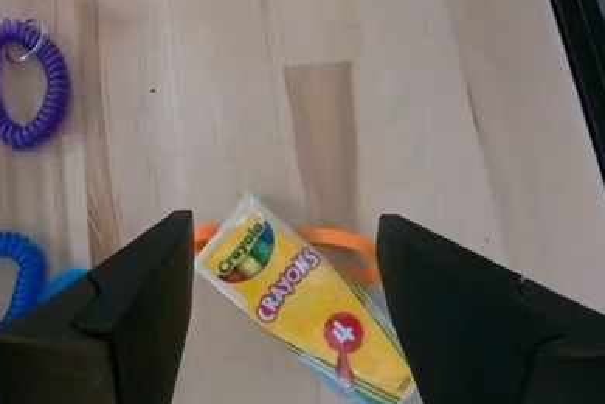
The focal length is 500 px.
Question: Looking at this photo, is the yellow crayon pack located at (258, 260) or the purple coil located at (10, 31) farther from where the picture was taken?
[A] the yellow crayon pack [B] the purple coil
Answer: B

